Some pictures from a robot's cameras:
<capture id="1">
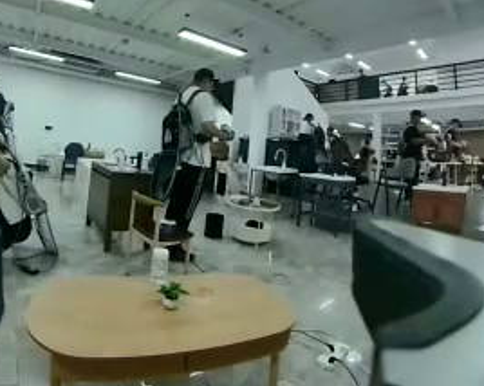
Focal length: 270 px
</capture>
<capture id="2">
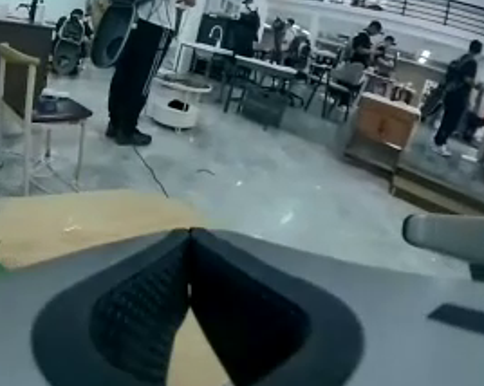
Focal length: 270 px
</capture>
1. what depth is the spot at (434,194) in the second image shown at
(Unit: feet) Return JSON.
{"answer_ft": 8.4}
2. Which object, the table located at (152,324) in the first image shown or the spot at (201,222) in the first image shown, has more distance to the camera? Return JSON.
{"answer": "spot at (201,222) in the first image shown"}
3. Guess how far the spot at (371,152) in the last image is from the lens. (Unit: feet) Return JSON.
{"answer_ft": 9.8}
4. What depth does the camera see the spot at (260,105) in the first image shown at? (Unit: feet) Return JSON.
{"answer_ft": 16.7}
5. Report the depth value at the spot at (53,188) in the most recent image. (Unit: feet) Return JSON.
{"answer_ft": 4.0}
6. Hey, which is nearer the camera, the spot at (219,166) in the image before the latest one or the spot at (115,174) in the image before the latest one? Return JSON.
{"answer": "spot at (115,174) in the image before the latest one"}
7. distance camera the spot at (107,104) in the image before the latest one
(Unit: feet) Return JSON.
{"answer_ft": 15.7}
